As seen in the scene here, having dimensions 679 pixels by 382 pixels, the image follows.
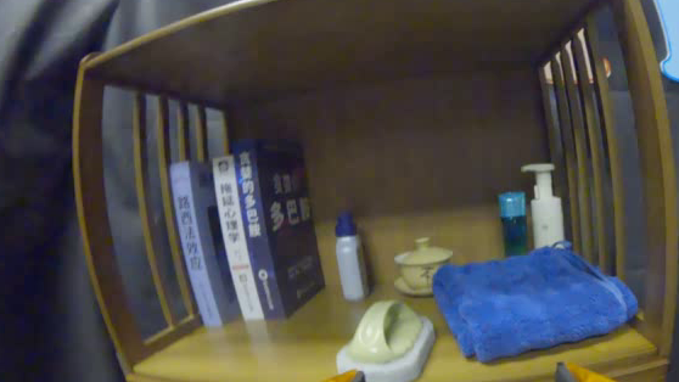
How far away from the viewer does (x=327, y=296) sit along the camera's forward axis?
0.594 meters

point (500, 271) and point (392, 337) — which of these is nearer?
point (392, 337)

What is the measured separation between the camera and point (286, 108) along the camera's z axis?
0.677 metres

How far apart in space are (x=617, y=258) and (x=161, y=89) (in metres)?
0.616

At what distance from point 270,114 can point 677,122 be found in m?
0.750

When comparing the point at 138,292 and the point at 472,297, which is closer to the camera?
the point at 472,297

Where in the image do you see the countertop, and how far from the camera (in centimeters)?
[258,358], 38.9 centimeters

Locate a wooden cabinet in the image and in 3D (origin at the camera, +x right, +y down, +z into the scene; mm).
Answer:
(647, 169), at (233, -25, 240)

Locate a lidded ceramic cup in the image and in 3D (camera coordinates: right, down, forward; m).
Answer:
[422, 264], at (0.105, 0.109, 0.496)

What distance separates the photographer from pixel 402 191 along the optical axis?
2.062 feet

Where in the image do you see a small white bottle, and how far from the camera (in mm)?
(352, 257), 546 mm

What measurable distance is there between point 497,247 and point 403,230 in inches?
6.08

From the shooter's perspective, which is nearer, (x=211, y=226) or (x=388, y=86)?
(x=211, y=226)

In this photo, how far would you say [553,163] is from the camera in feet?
1.733

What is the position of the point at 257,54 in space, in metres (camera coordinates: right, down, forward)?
(-0.110, -0.188, 0.456)

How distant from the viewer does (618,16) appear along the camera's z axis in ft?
0.836

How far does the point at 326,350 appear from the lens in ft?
1.262

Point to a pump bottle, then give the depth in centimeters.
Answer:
[545, 207], 48.0 centimeters

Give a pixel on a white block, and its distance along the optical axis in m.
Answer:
[391,341], 0.312 m

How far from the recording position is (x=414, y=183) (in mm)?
623

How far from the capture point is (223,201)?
0.528m

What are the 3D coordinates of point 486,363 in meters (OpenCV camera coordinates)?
(0.116, 0.168, 0.291)

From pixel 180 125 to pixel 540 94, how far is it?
0.558 m
